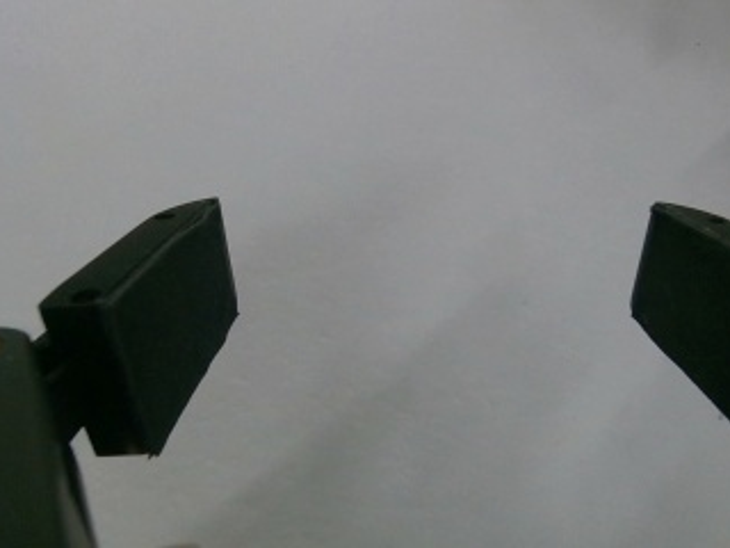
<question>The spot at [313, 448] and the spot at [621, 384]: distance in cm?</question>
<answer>9.7 cm</answer>
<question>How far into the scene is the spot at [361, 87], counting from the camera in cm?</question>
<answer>22.7 cm</answer>
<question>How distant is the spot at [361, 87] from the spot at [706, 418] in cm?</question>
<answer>18.7 cm</answer>
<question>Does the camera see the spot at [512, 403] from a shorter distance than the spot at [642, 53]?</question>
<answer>yep</answer>
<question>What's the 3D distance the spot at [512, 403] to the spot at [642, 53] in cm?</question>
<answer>19.1 cm</answer>
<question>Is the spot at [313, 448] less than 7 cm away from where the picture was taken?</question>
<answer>nope</answer>
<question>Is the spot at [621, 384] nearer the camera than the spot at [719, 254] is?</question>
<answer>nope</answer>
